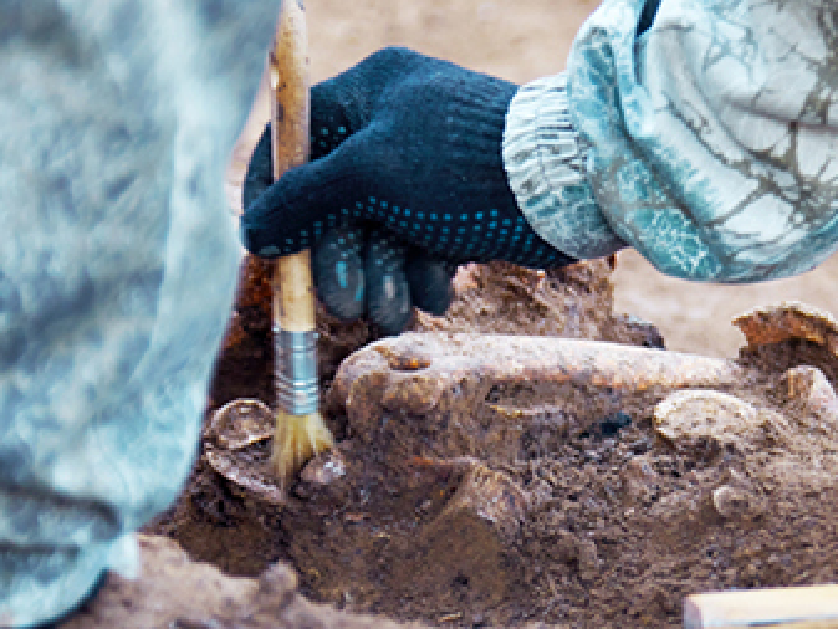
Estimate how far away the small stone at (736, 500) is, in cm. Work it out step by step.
Endpoints: (710, 498), (762, 509)
Physical size: about 8.0 cm
Size in pixels = sqrt((762 - 710)^2 + (509 - 498)^2) = 53 px
Focal length: about 1140 px
Depth = focal length * physical size / size in pixels = 1140 * 8.0 / 53 = 172.1 cm
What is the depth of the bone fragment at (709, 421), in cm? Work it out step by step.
Endpoints: (651, 418), (765, 418)
Physical size: about 20.4 cm
Size in pixels = 765 - 651 = 114 px
Depth = focal length * physical size / size in pixels = 1140 * 20.4 / 114 = 204.0 cm
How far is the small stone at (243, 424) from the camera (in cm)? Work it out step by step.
Endpoints: (205, 428), (275, 428)
Physical size: about 12.9 cm
Size in pixels = 275 - 205 = 70 px
Depth = focal length * physical size / size in pixels = 1140 * 12.9 / 70 = 210.1 cm
